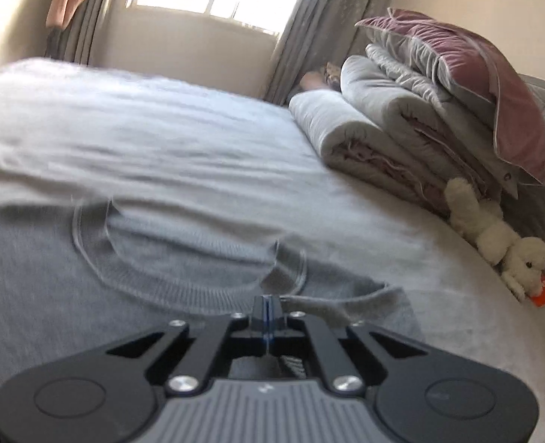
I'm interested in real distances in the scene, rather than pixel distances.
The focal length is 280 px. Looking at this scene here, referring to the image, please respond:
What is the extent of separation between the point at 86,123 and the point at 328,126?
46.2 cm

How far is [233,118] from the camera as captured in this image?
2.210ft

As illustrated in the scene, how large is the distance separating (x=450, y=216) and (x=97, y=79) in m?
1.126

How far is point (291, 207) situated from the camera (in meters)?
0.334

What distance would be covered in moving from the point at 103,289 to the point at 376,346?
151 mm

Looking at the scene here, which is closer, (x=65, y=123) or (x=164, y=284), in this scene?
(x=164, y=284)

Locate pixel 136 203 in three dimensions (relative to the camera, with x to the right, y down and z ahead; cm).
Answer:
(-12.4, -1.8, 23.4)

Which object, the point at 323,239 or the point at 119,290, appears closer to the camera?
the point at 119,290

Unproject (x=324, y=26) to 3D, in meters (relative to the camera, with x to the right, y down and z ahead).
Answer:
(0.400, -1.483, 1.730)

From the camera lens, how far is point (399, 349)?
7.8cm

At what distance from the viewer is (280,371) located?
0.131m

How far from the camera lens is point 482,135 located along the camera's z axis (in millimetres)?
441

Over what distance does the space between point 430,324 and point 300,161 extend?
37.6 centimetres

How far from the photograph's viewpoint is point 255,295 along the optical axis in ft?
0.625

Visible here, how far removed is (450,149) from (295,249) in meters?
0.489

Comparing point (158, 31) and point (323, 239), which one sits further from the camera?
point (158, 31)

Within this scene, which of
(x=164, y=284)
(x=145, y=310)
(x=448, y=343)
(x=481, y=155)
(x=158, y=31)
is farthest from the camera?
(x=158, y=31)

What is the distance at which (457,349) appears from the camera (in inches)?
8.16

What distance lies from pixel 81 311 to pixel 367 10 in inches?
98.47

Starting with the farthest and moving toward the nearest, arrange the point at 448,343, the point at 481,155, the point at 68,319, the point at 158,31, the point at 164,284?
the point at 158,31 > the point at 481,155 > the point at 448,343 > the point at 164,284 > the point at 68,319

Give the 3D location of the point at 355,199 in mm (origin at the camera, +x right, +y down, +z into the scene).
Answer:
(136, -37, 444)

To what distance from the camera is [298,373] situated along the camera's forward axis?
0.438 feet

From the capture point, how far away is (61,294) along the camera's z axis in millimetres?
126
